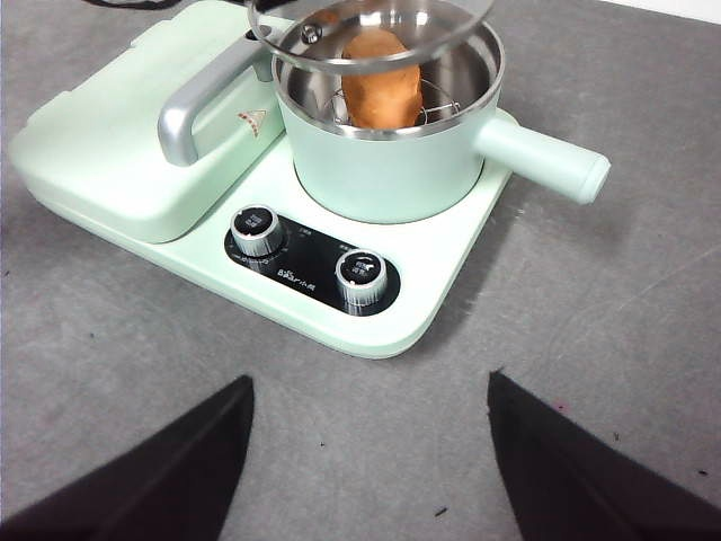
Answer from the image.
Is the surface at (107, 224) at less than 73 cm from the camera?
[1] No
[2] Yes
2
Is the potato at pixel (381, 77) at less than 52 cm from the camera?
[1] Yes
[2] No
1
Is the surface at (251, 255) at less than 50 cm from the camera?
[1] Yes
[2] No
1
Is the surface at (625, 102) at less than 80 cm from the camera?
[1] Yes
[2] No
1
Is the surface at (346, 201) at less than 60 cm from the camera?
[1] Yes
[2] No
1
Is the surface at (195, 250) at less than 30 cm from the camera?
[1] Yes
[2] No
2
